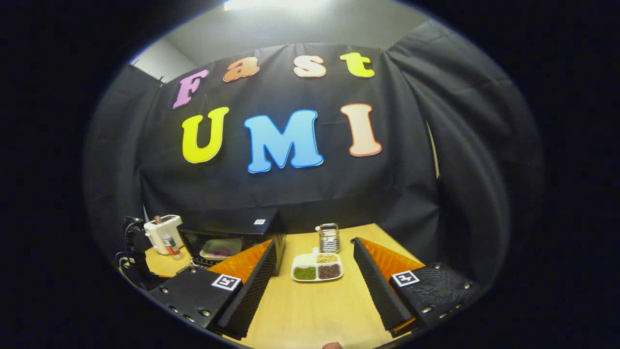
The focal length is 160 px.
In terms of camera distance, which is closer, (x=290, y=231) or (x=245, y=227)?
(x=245, y=227)

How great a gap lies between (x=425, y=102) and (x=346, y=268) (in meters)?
0.969

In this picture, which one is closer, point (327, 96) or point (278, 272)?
point (278, 272)

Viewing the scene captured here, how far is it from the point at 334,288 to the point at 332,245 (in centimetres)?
19.7

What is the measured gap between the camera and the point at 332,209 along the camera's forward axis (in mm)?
688

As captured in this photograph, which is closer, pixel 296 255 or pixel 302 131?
pixel 296 255

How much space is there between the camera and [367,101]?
2.192 feet

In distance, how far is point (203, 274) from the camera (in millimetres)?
61

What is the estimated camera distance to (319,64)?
65.9 cm

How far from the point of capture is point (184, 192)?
649 millimetres

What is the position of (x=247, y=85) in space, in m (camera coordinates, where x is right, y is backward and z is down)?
(-0.349, -0.649, -0.574)

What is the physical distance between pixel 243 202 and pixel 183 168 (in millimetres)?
441

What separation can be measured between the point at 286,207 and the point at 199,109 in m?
0.815

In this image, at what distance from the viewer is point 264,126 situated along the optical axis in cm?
65.3

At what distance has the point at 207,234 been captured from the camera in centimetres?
35.0

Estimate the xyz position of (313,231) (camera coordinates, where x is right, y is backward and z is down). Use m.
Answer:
(0.008, -0.691, 0.283)

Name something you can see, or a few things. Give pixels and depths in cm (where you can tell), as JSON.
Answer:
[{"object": "dish", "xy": [317, 266], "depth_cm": 40.4}, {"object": "tray", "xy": [218, 249]}]

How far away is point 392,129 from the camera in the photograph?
0.676 m
